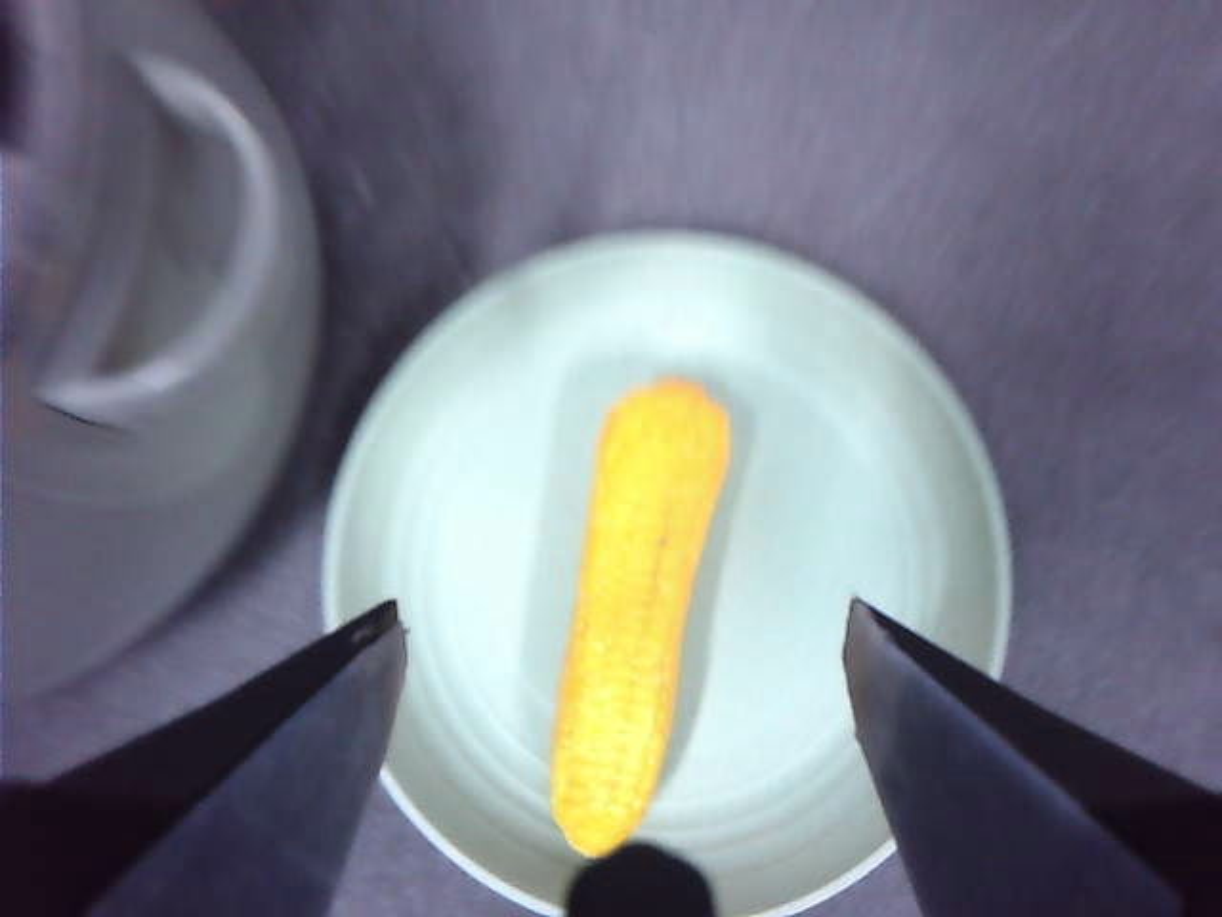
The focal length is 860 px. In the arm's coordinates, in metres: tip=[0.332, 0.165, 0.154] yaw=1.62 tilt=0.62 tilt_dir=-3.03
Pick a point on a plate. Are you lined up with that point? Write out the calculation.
Plate: at (862, 476)
Where the gripper would land if it went straight down: (636, 643)
Offset right in the picture ≈ 0.071 m
Offset up in the picture ≈ 0.054 m
Picture right, in the arm's axes = (cos(yaw), sin(yaw)) = (cos(1.62), sin(1.62)) = (-0.049, 0.999)
Picture up, in the arm's axes = (-sin(yaw), cos(yaw)) = (-0.999, -0.049)
Move = offset right · picture right + offset up · picture up = 0.071 · (-0.049, 0.999) + 0.054 · (-0.999, -0.049) = (-0.057, 0.068) m
Target = tip + move = (0.332, 0.165) + (-0.057, 0.068) = (0.275, 0.233) m
Distance to move = √((-0.057)² + 0.068²) = 0.089 m
Lined up (within 0.02 m)? 0.089 ≥ 0.02, so no
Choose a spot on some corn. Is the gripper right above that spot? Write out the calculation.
Corn: at (640, 604)
Where the gripper would land if it went straight down: (636, 643)
Offset right in the picture ≈ 0.000 m
Offset up in the picture ≈ 0.010 m
Picture right, in the arm's axes = (cos(yaw), sin(yaw)) = (cos(1.62), sin(1.62)) = (-0.049, 0.999)
Picture up, in the arm's axes = (-sin(yaw), cos(yaw)) = (-0.999, -0.049)
Move = offset right · picture right + offset up · picture up = 0.000 · (-0.049, 0.999) + 0.010 · (-0.999, -0.049) = (-0.010, 0.000) m
Target = tip + move = (0.332, 0.165) + (-0.010, 0.000) = (0.322, 0.165) m
Distance to move = √((-0.010)² + 0.000²) = 0.010 m
Lined up (within 0.02 m)? 0.010 < 0.02, so yes
